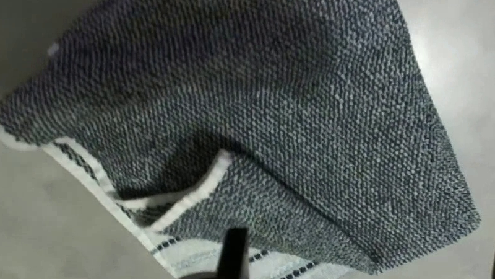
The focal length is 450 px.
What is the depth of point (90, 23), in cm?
25.1
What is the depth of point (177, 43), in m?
0.250
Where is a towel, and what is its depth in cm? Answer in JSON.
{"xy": [302, 104], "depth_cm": 27.8}
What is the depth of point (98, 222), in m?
0.334
